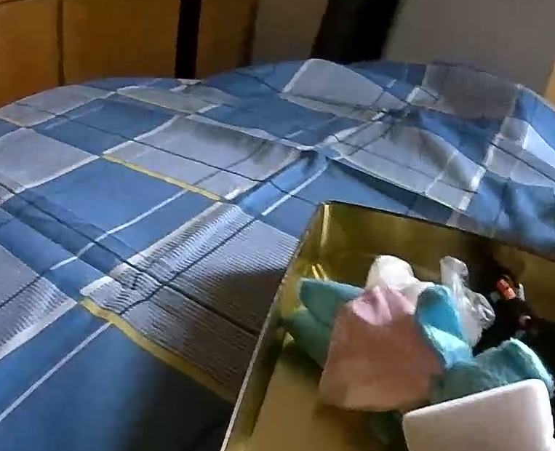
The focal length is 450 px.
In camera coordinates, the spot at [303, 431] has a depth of 20.6 centimetres.
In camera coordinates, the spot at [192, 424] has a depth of 20.5 centimetres.
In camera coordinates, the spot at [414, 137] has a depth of 55.7 centimetres.
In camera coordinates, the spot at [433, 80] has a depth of 76.8 centimetres.
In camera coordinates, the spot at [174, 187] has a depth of 40.2 centimetres.
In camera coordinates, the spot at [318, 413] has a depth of 21.6 centimetres.
